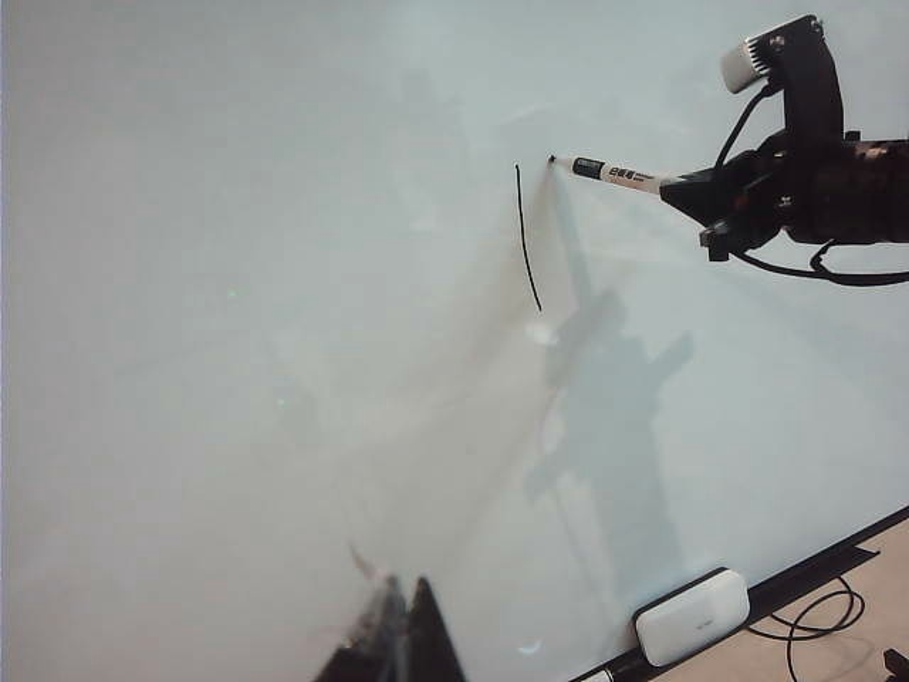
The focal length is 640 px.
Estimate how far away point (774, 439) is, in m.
0.700
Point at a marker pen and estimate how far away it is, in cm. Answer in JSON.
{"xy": [611, 174], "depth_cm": 54.0}
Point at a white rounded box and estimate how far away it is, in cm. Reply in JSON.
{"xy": [692, 615], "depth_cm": 68.0}
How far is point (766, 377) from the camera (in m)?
0.679
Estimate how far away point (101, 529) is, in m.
0.516
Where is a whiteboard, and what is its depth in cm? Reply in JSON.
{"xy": [215, 284], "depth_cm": 50.4}
